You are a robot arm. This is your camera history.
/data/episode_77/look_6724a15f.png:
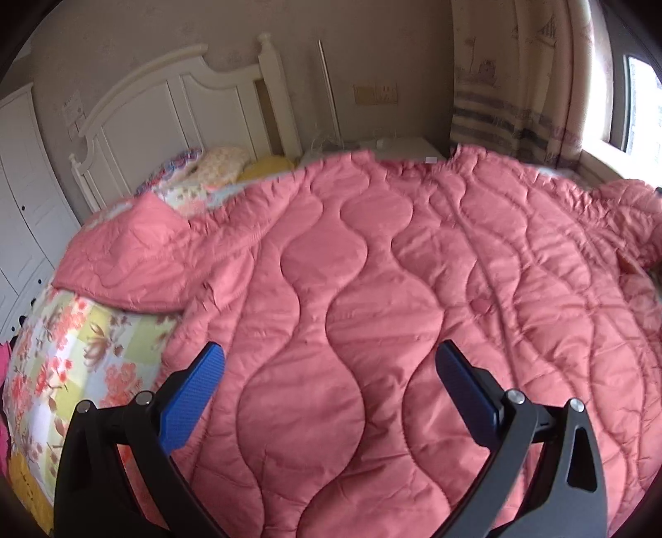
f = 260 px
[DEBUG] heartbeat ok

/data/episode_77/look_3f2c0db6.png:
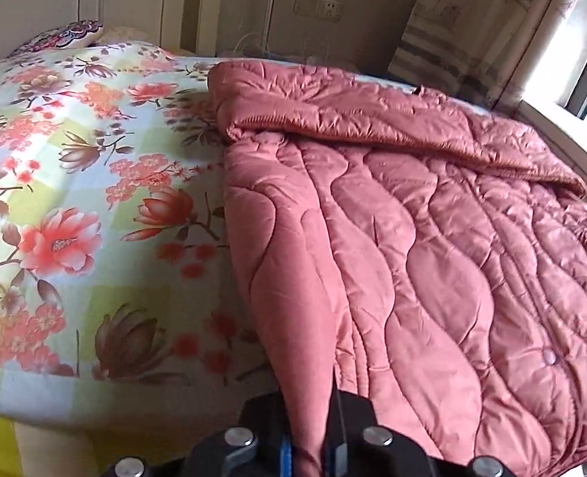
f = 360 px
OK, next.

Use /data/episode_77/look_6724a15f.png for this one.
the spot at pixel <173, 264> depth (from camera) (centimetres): 24.7
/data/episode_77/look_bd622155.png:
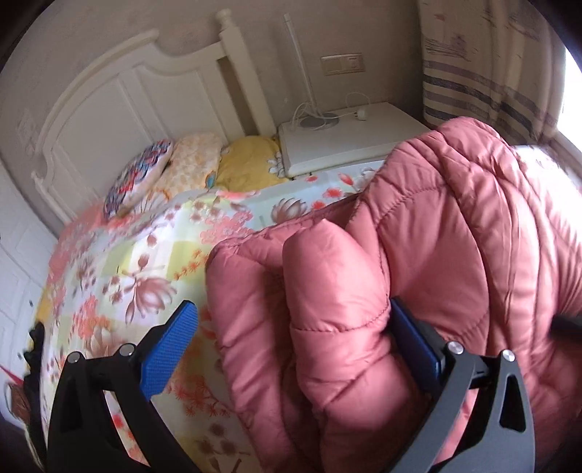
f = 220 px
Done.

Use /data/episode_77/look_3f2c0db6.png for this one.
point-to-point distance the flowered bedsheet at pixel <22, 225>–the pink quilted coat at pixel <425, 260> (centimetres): 31.2
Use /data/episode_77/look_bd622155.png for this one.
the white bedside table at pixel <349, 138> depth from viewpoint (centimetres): 65.0
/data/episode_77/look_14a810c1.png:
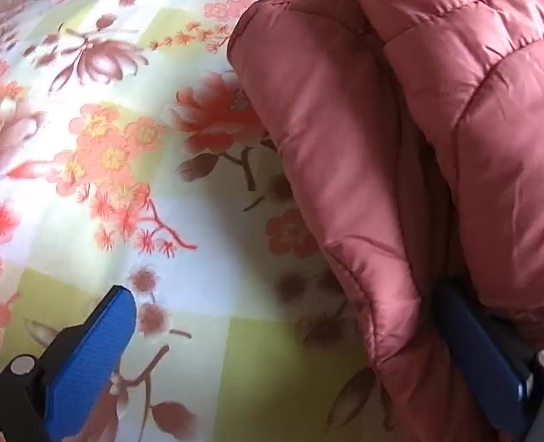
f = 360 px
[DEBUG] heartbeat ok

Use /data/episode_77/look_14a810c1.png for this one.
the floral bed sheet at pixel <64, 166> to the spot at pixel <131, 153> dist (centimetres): 4.1
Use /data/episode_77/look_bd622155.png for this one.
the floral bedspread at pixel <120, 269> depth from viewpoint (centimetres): 22.1
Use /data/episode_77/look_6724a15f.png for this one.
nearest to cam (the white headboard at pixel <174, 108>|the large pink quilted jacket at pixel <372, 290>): large pink quilted jacket
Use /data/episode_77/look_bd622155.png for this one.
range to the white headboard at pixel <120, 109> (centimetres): 63.0
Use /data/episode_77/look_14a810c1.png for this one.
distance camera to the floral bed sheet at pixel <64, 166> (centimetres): 17.7
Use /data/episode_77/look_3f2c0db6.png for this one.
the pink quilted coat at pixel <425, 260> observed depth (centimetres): 20.3
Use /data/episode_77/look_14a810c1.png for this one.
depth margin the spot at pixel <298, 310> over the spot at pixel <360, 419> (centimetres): 2.6
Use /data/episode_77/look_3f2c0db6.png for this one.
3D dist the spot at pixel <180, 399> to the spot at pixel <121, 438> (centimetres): 4.2
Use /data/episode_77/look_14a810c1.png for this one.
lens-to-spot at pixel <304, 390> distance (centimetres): 12.9
